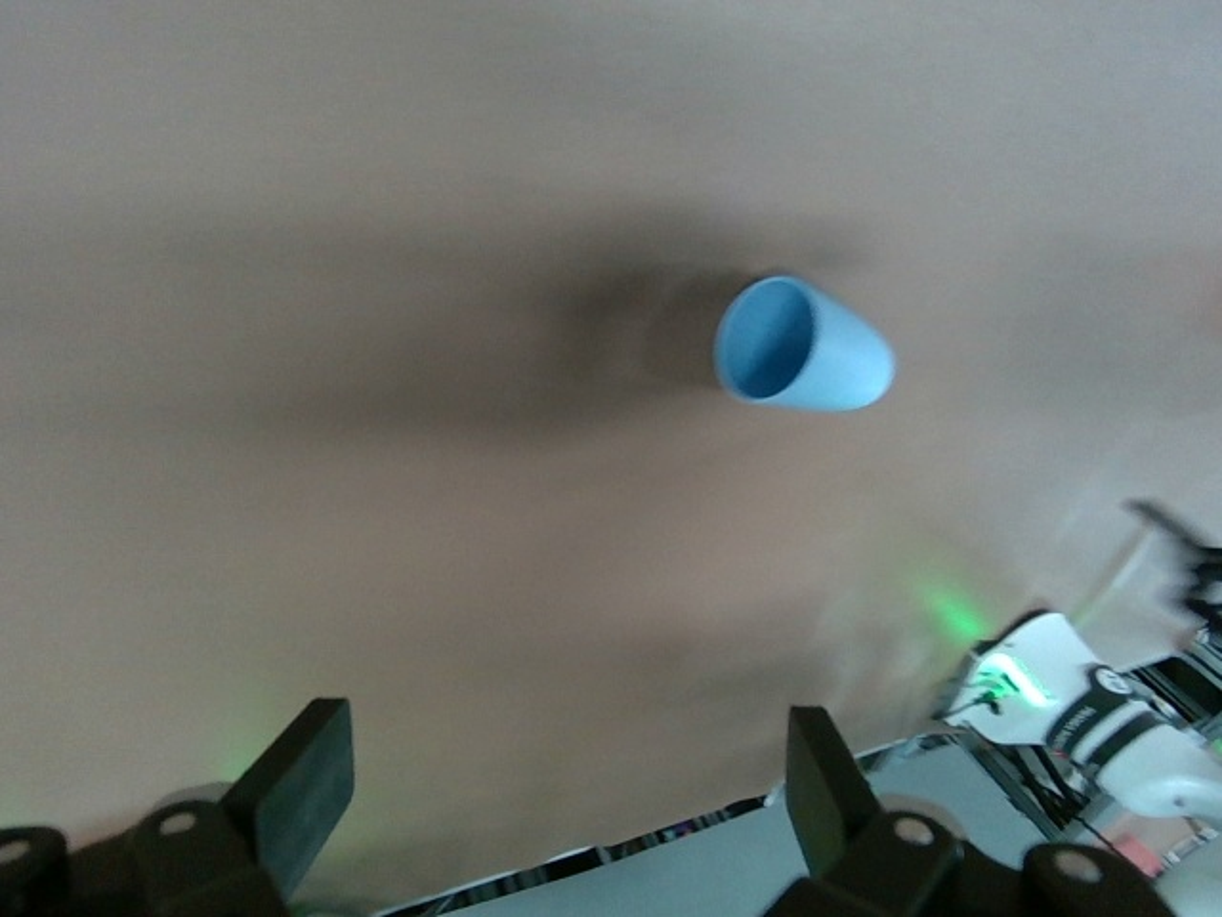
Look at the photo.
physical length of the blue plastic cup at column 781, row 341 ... 0.122 m
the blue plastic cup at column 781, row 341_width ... 0.072 m
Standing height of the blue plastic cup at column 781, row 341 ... 0.076 m
